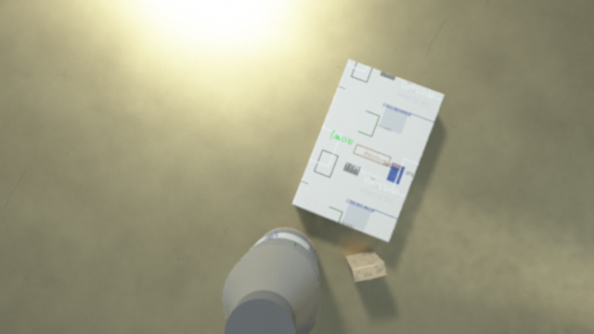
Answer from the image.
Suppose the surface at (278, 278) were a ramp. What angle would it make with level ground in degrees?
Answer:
66°
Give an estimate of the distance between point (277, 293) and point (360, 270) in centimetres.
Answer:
11 centimeters
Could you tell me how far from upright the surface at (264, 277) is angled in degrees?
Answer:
24°
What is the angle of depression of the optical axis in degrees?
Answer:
86°
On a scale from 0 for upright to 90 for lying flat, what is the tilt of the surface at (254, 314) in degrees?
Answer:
90°
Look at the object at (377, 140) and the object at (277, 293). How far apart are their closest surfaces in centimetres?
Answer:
2 centimeters
